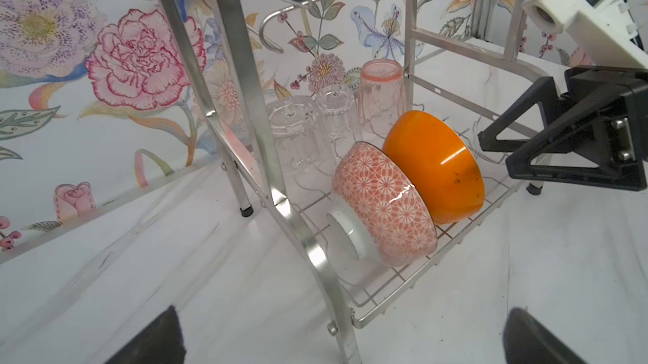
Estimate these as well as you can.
Tell me the sideways offset of the patterned bowl at 378,207 relative to the end effector. Measure in centimetres. Number only. Count right as positive.
+3.1

How far does the arm still need to advance before the fingertips are even with the patterned bowl at 378,207 in centimetres? Number only.
14.9

In which direction and by how much should the end effector translate sideways to align with the orange bowl at 435,162 in centimetres? Number only. Use signs: + is right.
+8.3

Along the approach direction, how far must the gripper still advance to reach the orange bowl at 435,162 in centimetres? Number only.
18.7

